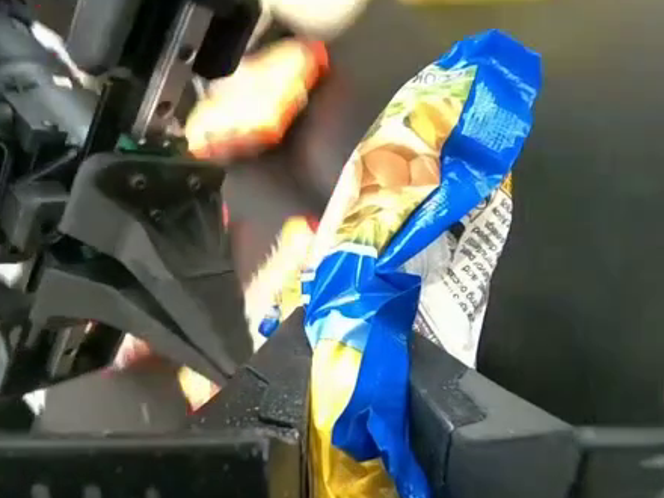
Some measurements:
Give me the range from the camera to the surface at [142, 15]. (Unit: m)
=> 0.138
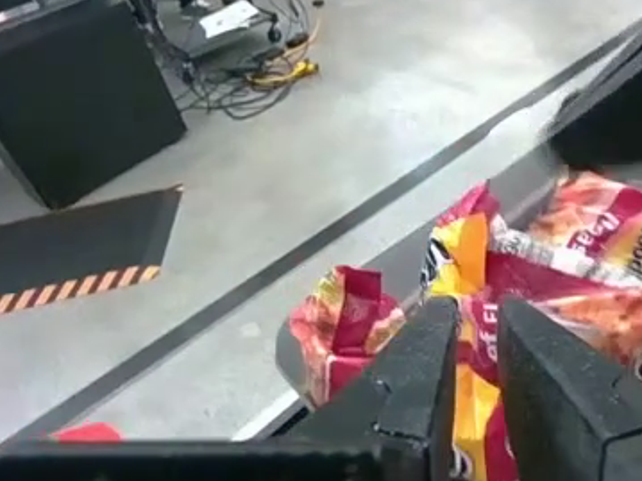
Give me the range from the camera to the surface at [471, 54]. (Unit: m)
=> 2.462
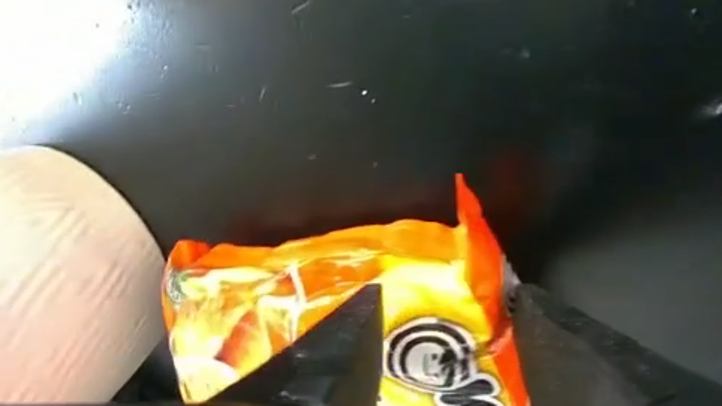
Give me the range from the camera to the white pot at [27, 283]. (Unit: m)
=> 0.157
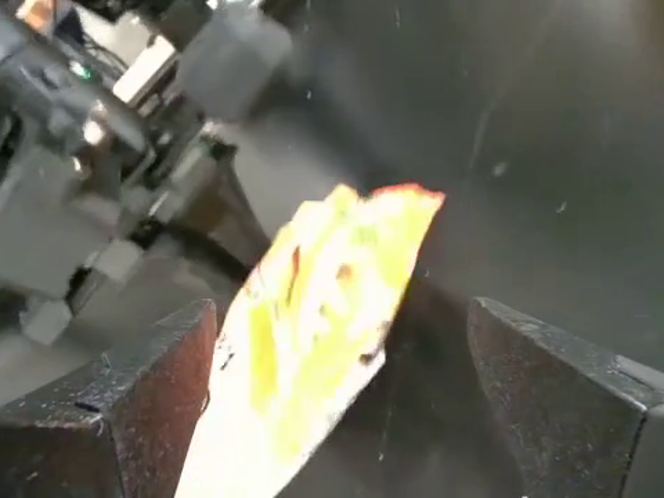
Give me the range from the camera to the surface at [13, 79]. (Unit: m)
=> 0.157
